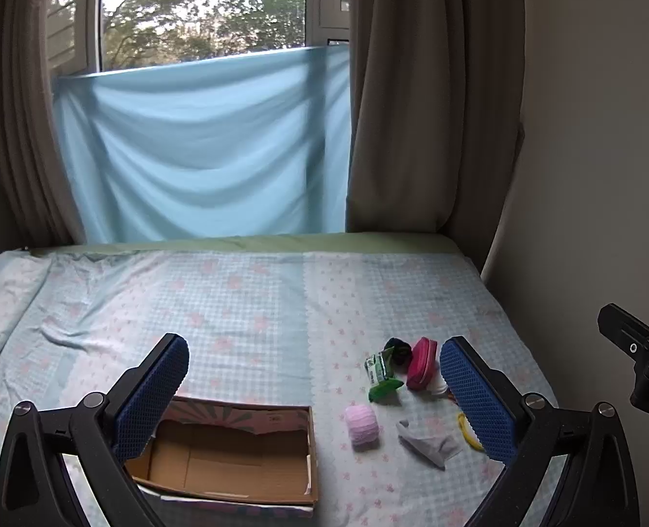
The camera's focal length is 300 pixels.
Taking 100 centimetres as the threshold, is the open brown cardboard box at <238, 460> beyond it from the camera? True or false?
False

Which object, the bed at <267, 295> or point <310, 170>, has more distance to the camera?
point <310, 170>

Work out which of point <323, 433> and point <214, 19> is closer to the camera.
point <323, 433>

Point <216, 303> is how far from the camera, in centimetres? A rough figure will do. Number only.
75

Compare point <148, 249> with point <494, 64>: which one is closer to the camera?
point <494, 64>

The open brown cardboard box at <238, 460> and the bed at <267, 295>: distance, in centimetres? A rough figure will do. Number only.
44

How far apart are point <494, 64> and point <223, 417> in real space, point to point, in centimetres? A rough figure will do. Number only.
117

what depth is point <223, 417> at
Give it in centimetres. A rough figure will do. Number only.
46

